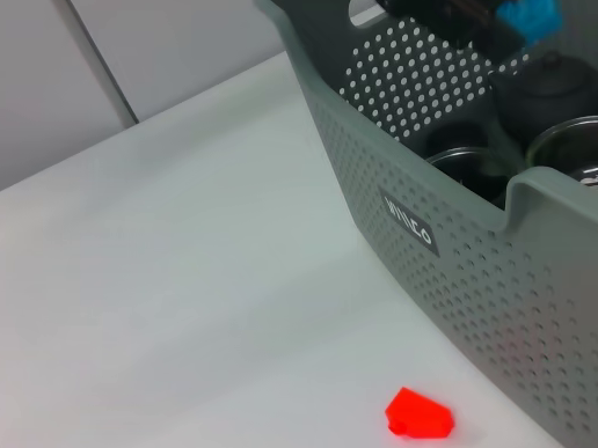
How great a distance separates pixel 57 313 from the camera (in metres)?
0.585

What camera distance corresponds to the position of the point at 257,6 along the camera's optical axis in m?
0.426

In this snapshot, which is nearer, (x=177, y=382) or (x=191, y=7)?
(x=177, y=382)

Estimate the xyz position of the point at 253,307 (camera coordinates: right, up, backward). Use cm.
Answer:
(-3.3, -6.0, -50.7)

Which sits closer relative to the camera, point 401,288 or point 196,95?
point 401,288

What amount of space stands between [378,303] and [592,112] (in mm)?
214

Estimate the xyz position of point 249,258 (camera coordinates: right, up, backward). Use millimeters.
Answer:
(-39, -27, -551)

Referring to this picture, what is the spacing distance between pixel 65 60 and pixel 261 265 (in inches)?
14.92

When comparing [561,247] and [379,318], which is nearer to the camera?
[561,247]

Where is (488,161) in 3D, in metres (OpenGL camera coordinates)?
(0.133, 0.044, -0.491)

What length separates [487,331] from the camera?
0.350 meters

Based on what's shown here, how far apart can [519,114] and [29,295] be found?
1.426 ft

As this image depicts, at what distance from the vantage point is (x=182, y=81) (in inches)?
32.23

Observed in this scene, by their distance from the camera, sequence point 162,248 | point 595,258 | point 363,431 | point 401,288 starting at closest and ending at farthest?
point 595,258, point 363,431, point 401,288, point 162,248

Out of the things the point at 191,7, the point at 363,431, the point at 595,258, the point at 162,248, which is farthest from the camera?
the point at 191,7

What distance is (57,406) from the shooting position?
0.501 meters

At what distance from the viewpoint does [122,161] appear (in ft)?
2.458

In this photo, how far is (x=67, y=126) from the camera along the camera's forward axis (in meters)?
0.809

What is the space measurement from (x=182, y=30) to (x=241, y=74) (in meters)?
0.081

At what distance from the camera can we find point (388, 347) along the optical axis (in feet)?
1.432

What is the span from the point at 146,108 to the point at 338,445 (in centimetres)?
53.8

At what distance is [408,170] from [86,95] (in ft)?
1.885

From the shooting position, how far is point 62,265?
63.5 cm
